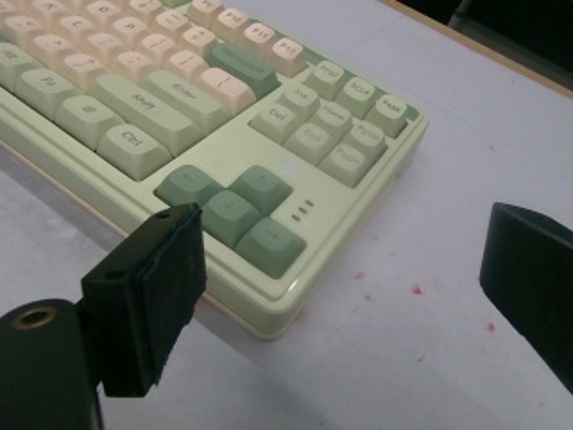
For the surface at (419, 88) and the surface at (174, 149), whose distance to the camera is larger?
the surface at (419, 88)
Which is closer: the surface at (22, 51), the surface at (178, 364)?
the surface at (178, 364)
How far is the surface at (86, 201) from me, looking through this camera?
approximately 156 millimetres
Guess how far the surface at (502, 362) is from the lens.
approximately 161 millimetres
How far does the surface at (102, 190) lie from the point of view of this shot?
approximately 147 millimetres
